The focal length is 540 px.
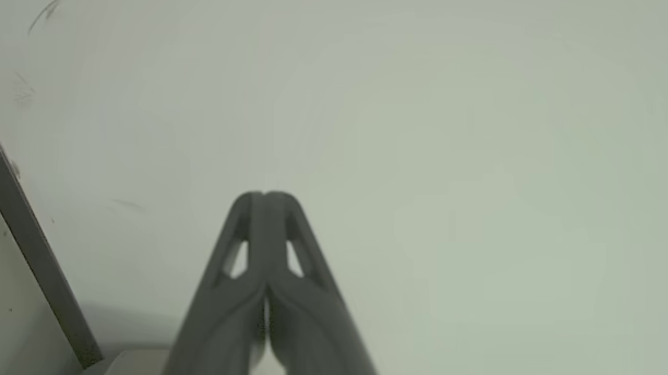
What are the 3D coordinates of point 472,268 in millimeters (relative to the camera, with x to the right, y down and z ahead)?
(166, 98, 691)

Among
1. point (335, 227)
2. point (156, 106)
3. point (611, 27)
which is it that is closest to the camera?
point (611, 27)

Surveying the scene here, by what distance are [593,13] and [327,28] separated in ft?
0.791

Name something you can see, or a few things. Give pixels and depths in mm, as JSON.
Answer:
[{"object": "wall", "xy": [503, 28], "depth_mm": 514}]

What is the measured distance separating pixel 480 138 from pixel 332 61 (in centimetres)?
17.8

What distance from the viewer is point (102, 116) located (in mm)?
578

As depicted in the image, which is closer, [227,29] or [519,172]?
[227,29]

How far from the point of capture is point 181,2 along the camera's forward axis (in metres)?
0.503

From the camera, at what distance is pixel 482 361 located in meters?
0.787

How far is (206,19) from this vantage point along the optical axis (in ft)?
1.681

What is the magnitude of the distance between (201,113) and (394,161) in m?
0.218

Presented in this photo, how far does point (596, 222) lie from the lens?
64.3 cm

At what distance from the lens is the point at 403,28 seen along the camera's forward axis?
0.516 m

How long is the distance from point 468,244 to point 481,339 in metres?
0.167

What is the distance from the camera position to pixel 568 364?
0.782m

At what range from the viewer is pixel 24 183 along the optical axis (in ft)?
2.089

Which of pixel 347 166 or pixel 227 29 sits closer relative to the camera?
pixel 227 29

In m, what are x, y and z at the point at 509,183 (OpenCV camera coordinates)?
(0.191, -0.005, 0.617)
